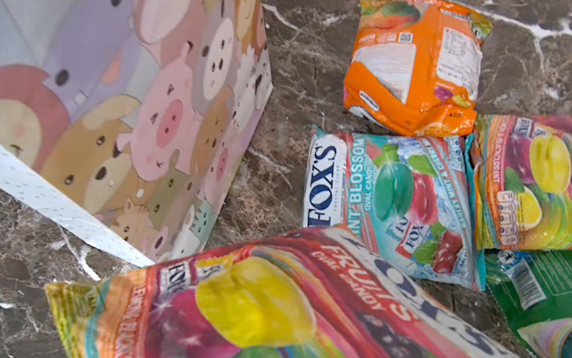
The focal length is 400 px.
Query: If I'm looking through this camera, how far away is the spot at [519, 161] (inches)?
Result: Roughly 13.0 inches.
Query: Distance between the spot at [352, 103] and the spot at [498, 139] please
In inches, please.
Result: The distance is about 5.0 inches.
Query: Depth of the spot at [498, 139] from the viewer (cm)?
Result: Looks like 34.8 centimetres.
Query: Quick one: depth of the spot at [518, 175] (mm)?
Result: Around 322 millimetres.
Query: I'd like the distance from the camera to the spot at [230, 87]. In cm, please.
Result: The camera is 30.6 centimetres from the spot at [230, 87].
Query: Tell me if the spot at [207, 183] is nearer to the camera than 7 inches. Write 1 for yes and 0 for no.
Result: 0
